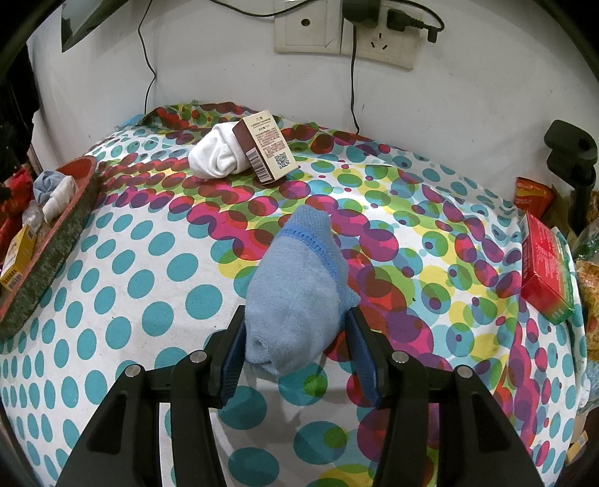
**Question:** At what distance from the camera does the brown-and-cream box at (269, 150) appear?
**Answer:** 17.4 centimeters

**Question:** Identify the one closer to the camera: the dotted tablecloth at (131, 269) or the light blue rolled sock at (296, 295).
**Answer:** The light blue rolled sock

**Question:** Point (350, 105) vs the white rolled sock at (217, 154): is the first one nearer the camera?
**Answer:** Nope

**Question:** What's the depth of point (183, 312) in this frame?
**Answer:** 12.5 centimeters

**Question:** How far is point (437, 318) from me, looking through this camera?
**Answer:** 12.3 centimeters

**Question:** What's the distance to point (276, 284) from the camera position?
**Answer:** 8.2 centimeters

